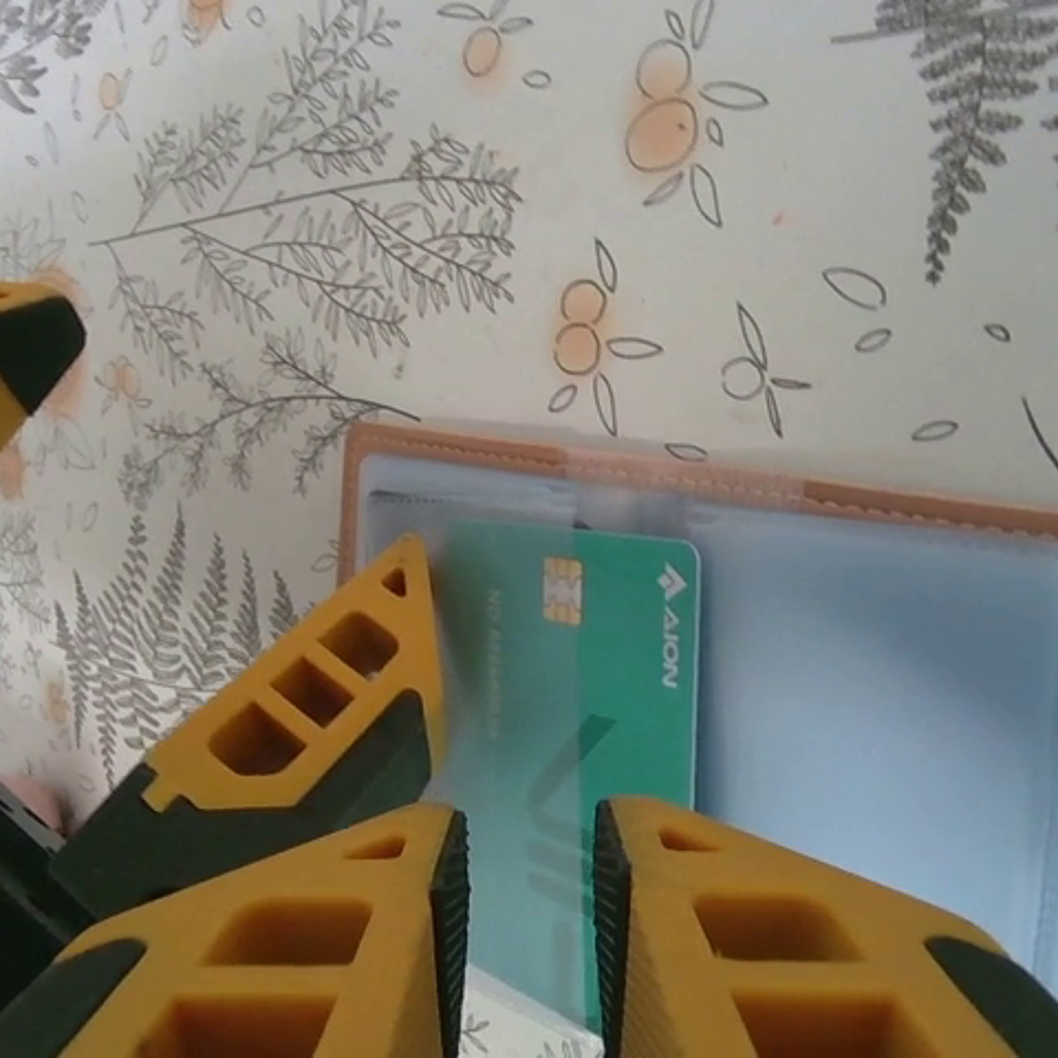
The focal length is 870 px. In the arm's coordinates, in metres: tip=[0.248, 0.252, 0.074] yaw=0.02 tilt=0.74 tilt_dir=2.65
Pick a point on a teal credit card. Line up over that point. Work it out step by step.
Teal credit card: pixel (565, 622)
Where the gripper would land: (742, 716)
Gap right in the picture ~ -0.031 m
Gap up in the picture ~ 0.012 m
Picture right, in the arm's axes = (cos(yaw), sin(yaw)) = (cos(0.02), sin(0.02)) = (1.000, 0.020)
Picture up, in the arm's axes = (-sin(yaw), cos(yaw)) = (-0.020, 1.000)
Move = gap right * picture right + gap up * picture up = -0.031 * (1.000, 0.020) + 0.012 * (-0.020, 1.000) = (-0.031, 0.011) m
New position = tip + move = (0.248, 0.252) + (-0.031, 0.011) = (0.217, 0.263) m
Distance to move = sqrt((-0.031)**2 + 0.011**2) = 0.033 m
Lined up before the move (within 0.02 m)? 0.033 >= 0.02, so no
